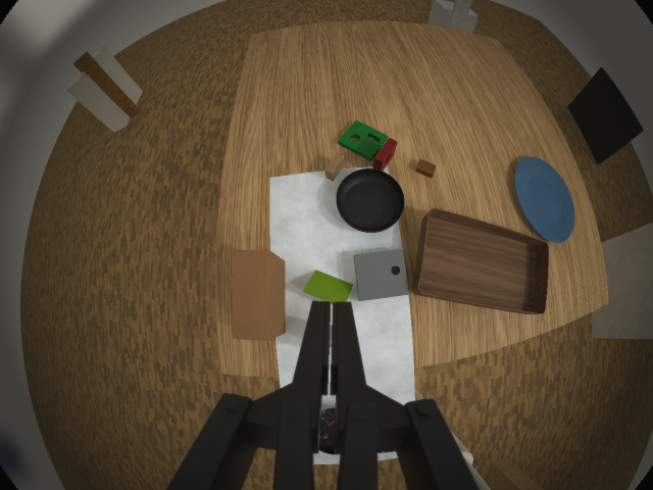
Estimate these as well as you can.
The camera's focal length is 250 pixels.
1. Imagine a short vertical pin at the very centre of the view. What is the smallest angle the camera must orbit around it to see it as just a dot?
14 degrees
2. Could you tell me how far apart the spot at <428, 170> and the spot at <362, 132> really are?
18.2 cm
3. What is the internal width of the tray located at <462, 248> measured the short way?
16.8 cm
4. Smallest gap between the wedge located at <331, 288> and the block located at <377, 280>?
0.7 cm
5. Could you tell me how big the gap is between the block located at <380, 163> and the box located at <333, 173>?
6.6 cm
